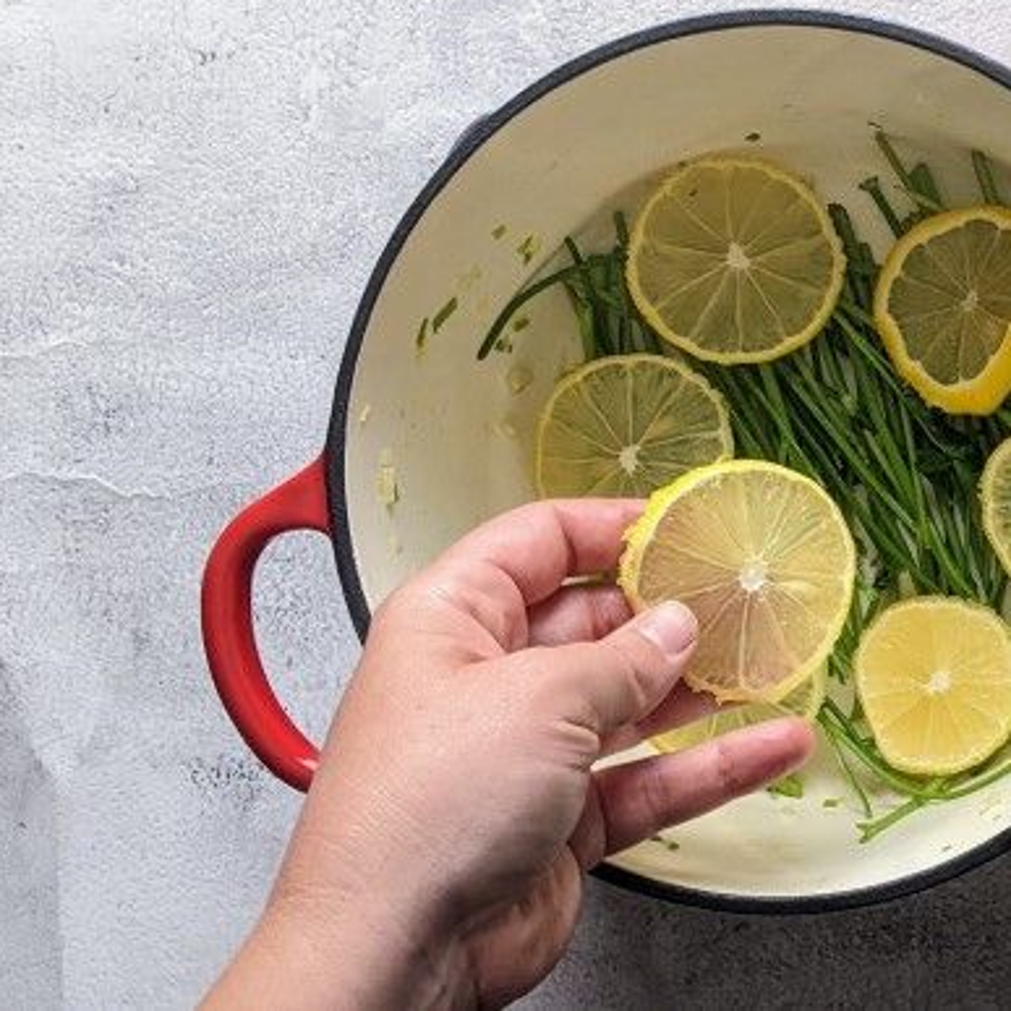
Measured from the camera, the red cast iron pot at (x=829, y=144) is 0.917 meters away.
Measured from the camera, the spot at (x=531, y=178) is 0.887 meters away.
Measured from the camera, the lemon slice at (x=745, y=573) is 0.852 meters away.
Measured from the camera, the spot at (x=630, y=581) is 0.840 meters away.
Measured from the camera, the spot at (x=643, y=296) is 0.914 meters away.
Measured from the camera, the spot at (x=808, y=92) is 0.896 meters away.
